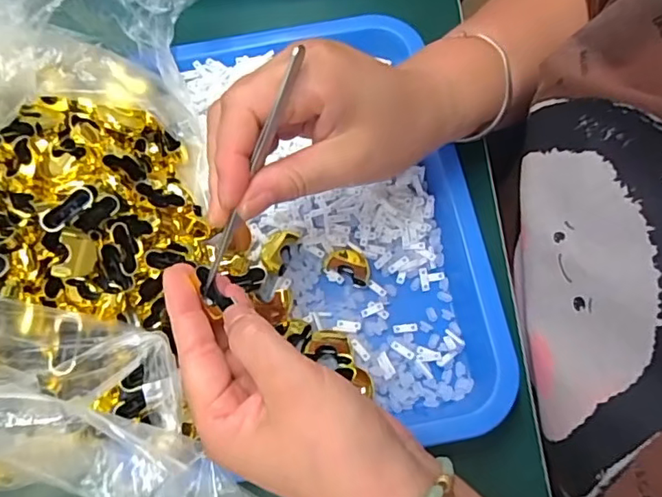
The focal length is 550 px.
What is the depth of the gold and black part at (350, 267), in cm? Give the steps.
Edge pixels: (326, 255), (370, 275)
Physical size across the view ≈ 3.0 cm
Size in pixels = √((370 - 326)² + (275 - 255)²) = 48 px
Distance from the camera = focal length × physical size / size in pixels = 550 × 3.0 / 48 = 34.4 cm
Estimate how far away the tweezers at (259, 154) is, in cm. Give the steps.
Edge pixels: (301, 45), (204, 295)
Physical size across the view ≈ 12.3 cm
Size in pixels = √((301 - 204)² + (295 - 45)²) = 268 px
Distance from the camera = focal length × physical size / size in pixels = 550 × 12.3 / 268 = 25.2 cm
